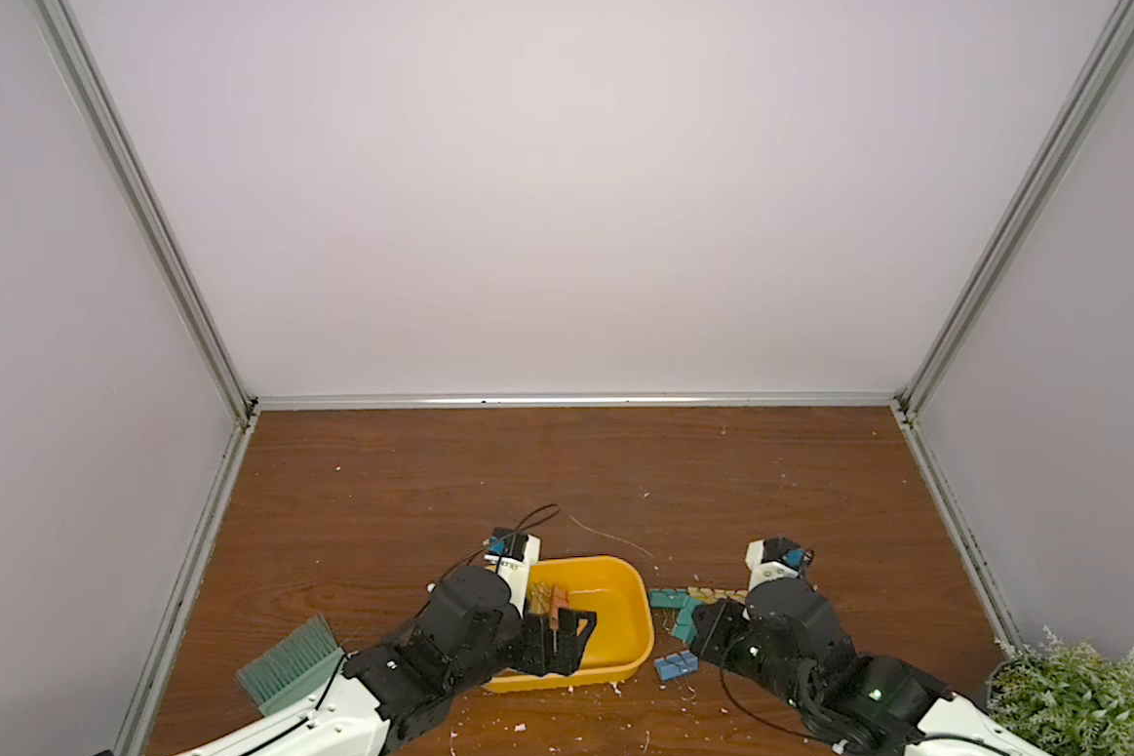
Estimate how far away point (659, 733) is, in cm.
86.9
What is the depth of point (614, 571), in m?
0.937
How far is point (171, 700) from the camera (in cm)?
91.3
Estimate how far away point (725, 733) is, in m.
0.869
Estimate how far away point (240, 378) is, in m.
1.250
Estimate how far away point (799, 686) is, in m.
0.581
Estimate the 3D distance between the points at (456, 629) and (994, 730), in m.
0.415
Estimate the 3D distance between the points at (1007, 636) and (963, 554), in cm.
13.1
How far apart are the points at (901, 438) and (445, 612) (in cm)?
92.5
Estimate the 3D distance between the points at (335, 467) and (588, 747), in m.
0.597
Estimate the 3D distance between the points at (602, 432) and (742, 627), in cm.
55.2
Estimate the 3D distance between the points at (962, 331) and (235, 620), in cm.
118.3
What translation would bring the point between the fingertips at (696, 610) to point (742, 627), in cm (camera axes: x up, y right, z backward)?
0.4, 2.2, 10.5
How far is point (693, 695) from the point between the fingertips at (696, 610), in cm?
15.6
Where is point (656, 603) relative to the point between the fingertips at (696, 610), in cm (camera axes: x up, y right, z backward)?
-2.3, -1.9, -15.5
